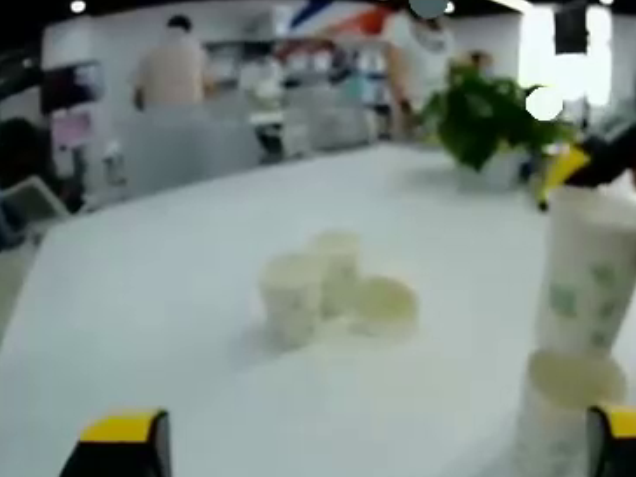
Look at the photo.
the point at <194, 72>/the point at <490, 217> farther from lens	the point at <194, 72>
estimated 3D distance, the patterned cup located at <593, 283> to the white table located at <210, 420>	312 mm
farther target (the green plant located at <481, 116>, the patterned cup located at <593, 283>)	the green plant
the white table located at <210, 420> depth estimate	298 mm
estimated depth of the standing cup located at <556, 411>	162 mm
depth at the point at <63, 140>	2432 mm
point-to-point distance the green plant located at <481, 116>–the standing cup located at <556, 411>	694 mm
